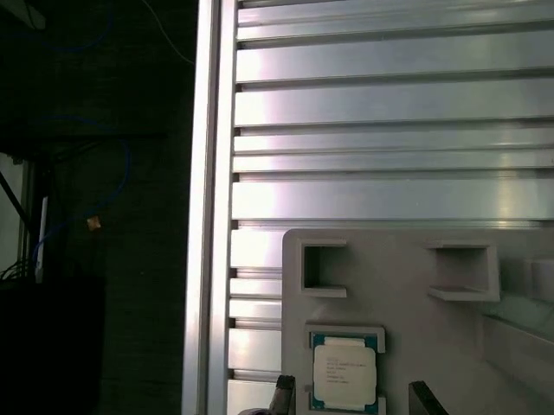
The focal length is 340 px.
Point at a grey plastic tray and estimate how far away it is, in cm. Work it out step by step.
Position in the image: (416, 284)
Opposite edges: (283, 322), (508, 322)
Size in pixels = 508 - 283 = 225 px
Real size ≈ 16.7 cm
Depth = focal length × real size / size in pixels = 340 × 16.7 / 225 = 25.2 cm
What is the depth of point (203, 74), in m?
0.290
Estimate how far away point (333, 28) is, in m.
0.281
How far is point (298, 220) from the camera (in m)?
0.276
